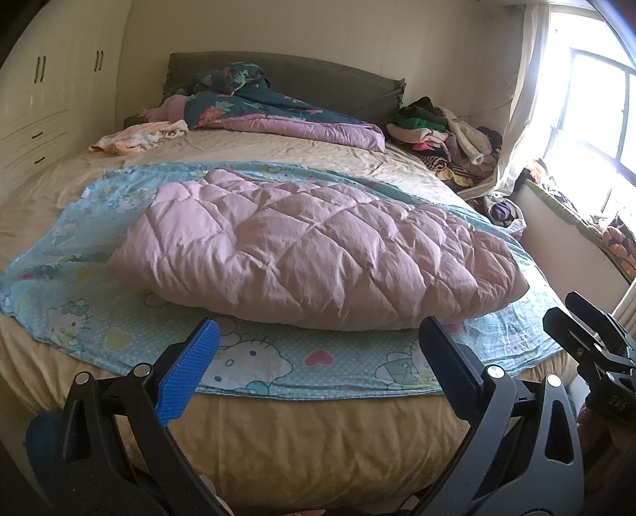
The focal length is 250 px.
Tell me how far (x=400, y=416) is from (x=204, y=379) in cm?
20.4

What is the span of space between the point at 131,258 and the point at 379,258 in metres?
0.251

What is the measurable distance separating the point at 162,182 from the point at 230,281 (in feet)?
1.541

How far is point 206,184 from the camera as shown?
34.1 centimetres

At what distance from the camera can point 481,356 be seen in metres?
0.283

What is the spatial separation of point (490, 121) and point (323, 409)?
2759mm

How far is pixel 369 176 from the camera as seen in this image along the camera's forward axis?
0.892 meters

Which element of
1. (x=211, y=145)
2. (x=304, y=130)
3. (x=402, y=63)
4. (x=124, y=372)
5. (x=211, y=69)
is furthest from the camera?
(x=402, y=63)

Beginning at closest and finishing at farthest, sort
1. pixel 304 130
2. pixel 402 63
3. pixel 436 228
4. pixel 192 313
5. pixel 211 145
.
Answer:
pixel 192 313, pixel 436 228, pixel 211 145, pixel 304 130, pixel 402 63

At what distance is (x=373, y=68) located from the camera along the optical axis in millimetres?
1784

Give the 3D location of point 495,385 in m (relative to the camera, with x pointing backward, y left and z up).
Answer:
(-0.056, -0.057, -0.042)

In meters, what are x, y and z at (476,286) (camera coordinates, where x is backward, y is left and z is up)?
(-0.275, -0.210, -0.039)

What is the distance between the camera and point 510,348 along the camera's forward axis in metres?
0.296

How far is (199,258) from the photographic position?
0.657 feet

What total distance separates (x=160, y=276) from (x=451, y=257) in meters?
0.345

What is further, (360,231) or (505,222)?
(505,222)

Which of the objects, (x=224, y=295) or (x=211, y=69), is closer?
(x=224, y=295)

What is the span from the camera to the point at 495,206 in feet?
4.717

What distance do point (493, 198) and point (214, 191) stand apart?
1.932m

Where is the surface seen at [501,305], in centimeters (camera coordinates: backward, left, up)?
(-29.3, -28.1, -7.4)

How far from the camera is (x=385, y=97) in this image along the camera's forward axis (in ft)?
5.907

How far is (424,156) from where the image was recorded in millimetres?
1626
